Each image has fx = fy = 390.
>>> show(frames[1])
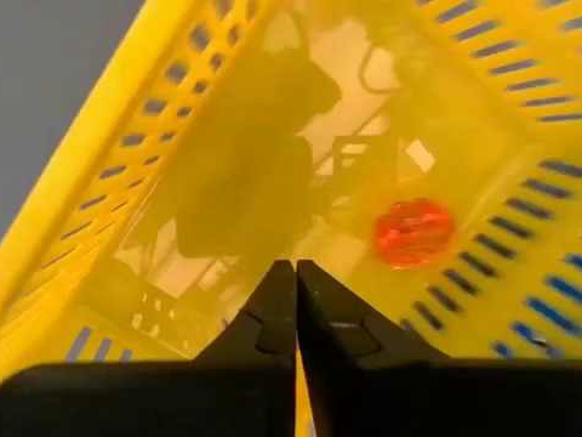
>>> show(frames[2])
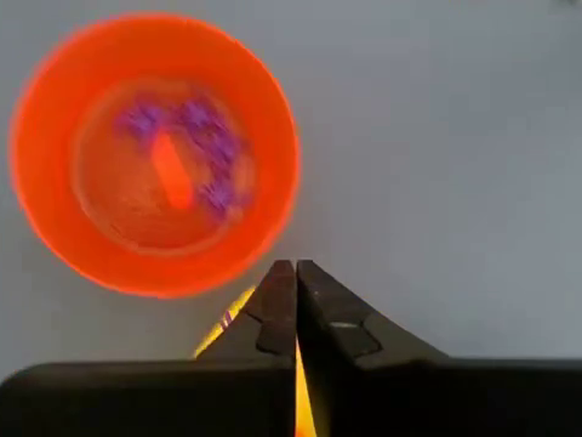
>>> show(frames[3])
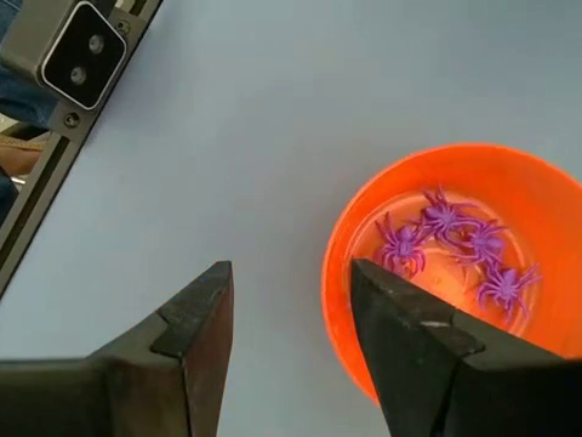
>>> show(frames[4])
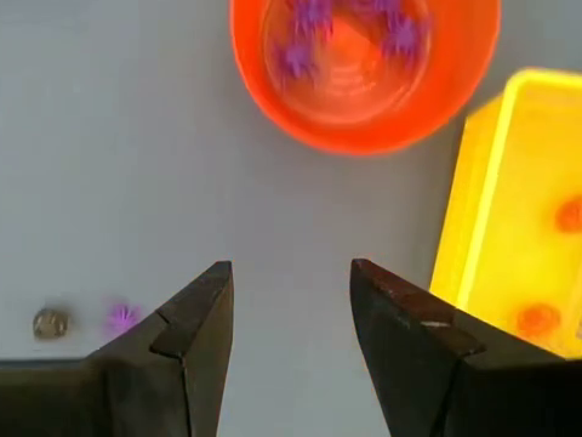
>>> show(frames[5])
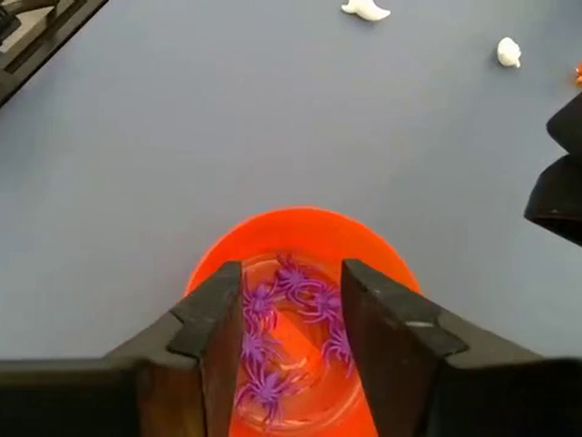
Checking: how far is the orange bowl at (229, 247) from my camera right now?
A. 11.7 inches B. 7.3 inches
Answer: B
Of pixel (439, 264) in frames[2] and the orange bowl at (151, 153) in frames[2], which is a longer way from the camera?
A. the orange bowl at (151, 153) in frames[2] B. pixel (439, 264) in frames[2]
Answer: B
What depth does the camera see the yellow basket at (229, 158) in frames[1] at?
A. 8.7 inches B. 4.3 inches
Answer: B
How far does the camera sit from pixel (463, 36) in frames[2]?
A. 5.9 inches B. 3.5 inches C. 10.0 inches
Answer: C
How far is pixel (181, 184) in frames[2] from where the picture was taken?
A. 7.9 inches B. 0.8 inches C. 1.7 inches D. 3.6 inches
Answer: A
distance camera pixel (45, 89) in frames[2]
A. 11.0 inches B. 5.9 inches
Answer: B
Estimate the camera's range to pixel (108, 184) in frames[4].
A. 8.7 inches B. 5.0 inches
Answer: A
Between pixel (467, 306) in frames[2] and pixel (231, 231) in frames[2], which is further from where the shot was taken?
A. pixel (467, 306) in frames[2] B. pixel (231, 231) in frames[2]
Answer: A
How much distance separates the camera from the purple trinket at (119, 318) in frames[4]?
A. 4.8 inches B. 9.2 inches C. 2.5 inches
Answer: B
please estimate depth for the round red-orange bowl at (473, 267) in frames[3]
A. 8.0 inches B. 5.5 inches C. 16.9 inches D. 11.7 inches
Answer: A
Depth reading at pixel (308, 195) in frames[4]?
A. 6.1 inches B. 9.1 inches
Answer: B
